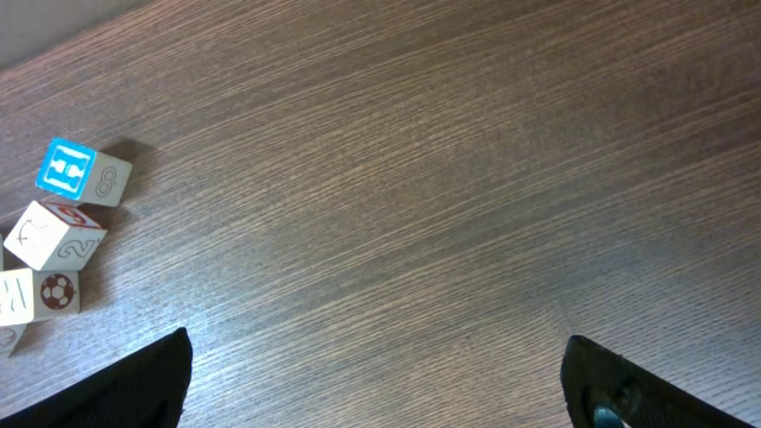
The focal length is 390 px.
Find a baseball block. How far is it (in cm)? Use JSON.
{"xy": [38, 293], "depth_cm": 21.2}
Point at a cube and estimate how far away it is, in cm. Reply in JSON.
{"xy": [83, 174], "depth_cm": 21.6}
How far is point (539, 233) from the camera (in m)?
0.221
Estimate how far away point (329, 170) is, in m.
0.235
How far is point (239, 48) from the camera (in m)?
0.250
